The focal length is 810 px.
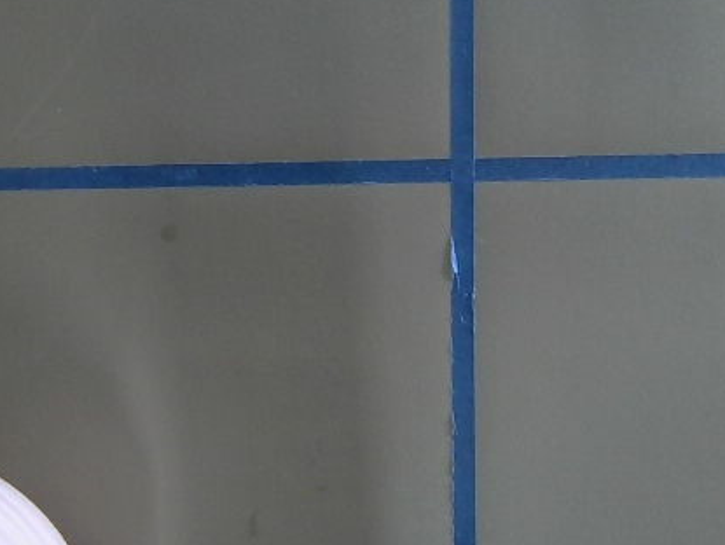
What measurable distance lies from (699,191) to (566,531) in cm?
16.0

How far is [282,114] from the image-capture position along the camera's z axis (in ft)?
1.179

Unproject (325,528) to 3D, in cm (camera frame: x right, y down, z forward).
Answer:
(-1.6, 11.5, 36.9)

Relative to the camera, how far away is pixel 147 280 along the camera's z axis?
0.373 metres

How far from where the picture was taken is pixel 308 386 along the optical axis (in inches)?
14.41

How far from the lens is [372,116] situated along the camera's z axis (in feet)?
1.161

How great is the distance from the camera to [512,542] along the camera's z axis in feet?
1.177

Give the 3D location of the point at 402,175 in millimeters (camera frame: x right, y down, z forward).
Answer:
(18, -43, 354)

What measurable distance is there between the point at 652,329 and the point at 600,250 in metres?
0.041

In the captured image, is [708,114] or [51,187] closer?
[708,114]

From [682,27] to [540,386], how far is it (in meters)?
0.166

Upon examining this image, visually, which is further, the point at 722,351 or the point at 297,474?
the point at 297,474

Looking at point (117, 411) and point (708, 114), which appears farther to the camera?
point (117, 411)

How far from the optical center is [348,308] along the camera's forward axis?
0.361m

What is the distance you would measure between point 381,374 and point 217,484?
0.298 feet

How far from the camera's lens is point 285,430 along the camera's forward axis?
36.9cm

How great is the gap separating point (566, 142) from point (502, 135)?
2.8cm

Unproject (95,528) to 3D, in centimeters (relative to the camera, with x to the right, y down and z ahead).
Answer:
(-12.2, 11.8, 38.3)

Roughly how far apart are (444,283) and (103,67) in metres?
0.181

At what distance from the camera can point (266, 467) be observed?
14.61 inches

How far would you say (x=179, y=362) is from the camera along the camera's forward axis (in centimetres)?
37.3
